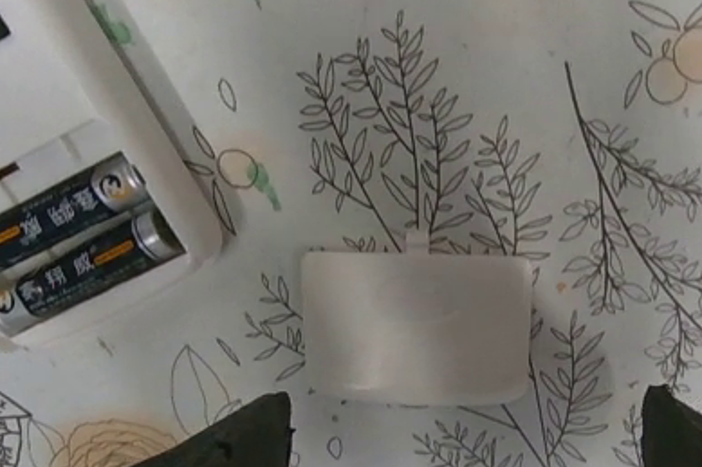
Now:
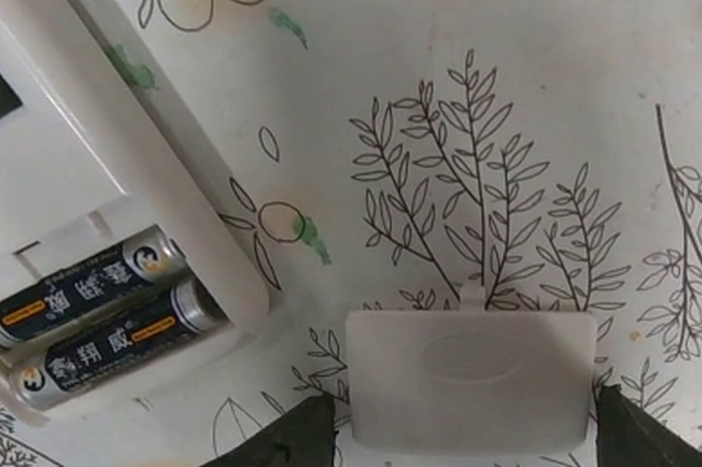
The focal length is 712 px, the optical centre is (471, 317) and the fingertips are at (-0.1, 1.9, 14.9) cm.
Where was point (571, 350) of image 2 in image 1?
[509, 297]
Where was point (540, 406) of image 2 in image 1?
[482, 355]
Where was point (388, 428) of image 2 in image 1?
[340, 372]
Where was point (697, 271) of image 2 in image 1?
[614, 222]
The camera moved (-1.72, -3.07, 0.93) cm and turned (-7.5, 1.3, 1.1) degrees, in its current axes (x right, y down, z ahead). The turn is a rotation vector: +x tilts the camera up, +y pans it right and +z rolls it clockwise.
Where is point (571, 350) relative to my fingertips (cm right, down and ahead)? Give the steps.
In image 1: (509, 297)
Lens distortion: small
With the camera's turn undone = (509, 297) rotated by (7.5, -1.3, -1.1) degrees = (492, 202)
Parallax in y = 202 - 350 = -148 px
Pixels from centre = 202 - 317 = -115 px
Depth = (focal length * move down - pixels from centre * move ahead) / parallax = (712 * (-3.07) - (-115) * 0.93) / (-148) = (-2185.84 - (-106.95)) / (-148) = -2078.89 / (-148) = 14.0 cm
Right of the camera = (x - centre x) * depth / focal length = (571 - 471) * 14.0 / 712 = 2.0 cm
Down from the camera = (y - centre y) * depth / focal length = (350 - 317) * 14.0 / 712 = 0.6 cm
Offset = (right, down, depth) - fingertips = (2.0, 0.6, 14.0) - (-0.1, 1.9, 14.9) = (2.1, -1.3, -0.9) cm
Would the fingertips close on that exact spot? maybe
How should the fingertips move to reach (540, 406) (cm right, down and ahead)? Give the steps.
In image 1: (482, 355)
Lens distortion: small
With the camera's turn undone = (482, 355) rotated by (7.5, -1.3, -1.1) degrees = (466, 262)
Parallax in y = 262 - 406 = -144 px
Pixels from centre = 262 - 317 = -55 px
Depth = (focal length * move down - pixels from centre * move ahead) / parallax = (712 * (-3.07) - (-55) * 0.93) / (-144) = (-2185.84 - (-51.15)) / (-144) = -2134.69 / (-144) = 14.8 cm
Right of the camera = (x - centre x) * depth / focal length = (540 - 471) * 14.8 / 712 = 1.4 cm
Down from the camera = (y - centre y) * depth / focal length = (406 - 317) * 14.8 / 712 = 1.9 cm
Offset = (right, down, depth) - fingertips = (1.4, 1.9, 14.8) - (-0.1, 1.9, 14.9) = (1.5, 0.0, -0.1) cm
Would the fingertips close on that exact spot? yes
